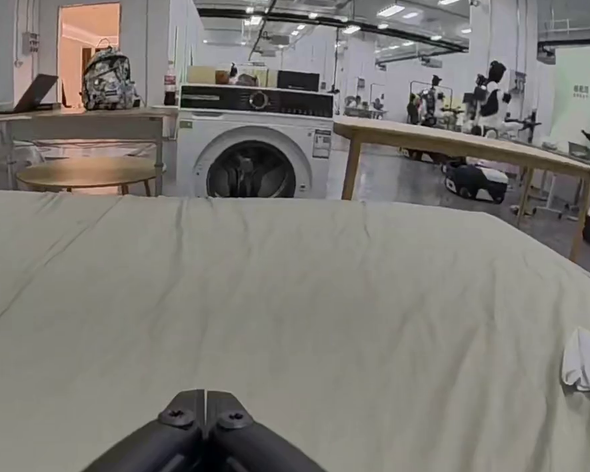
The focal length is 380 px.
Relative to the camera, the spot at <498, 443> sits at a depth of 28.5 centimetres.
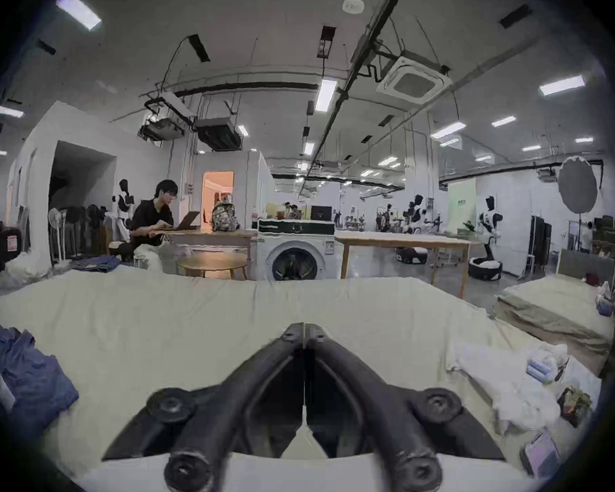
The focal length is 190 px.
Relative to the camera, the spot at <351, 140> sits at a depth of 854.2 centimetres.
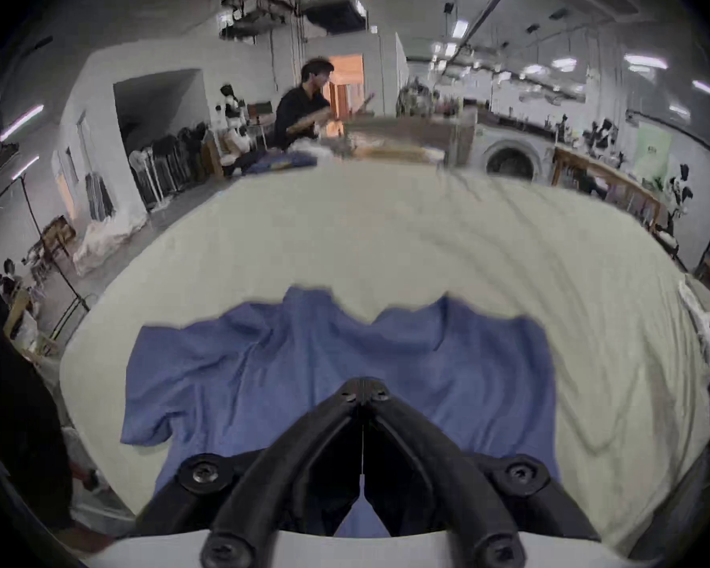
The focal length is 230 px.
Relative to the camera, the spot at <296, 264> sits at a depth of 34.5 centimetres.
